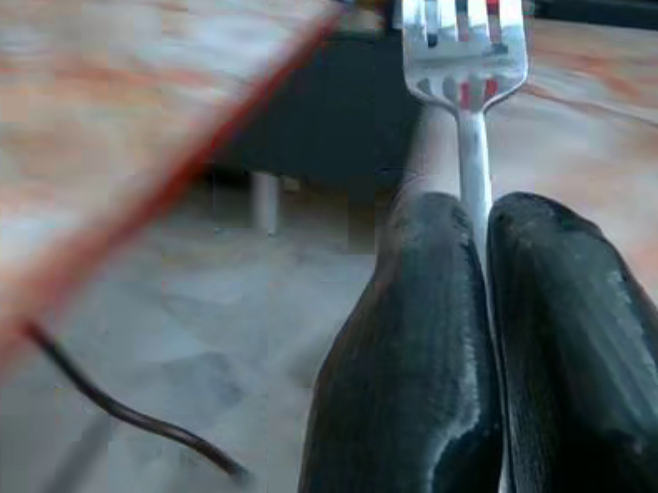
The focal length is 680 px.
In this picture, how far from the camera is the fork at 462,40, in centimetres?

13.3

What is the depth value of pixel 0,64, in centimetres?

59.6

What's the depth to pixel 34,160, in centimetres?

41.6

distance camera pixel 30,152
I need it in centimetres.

42.9

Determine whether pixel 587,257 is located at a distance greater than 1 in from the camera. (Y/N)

Y

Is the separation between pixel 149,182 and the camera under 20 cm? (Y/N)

N

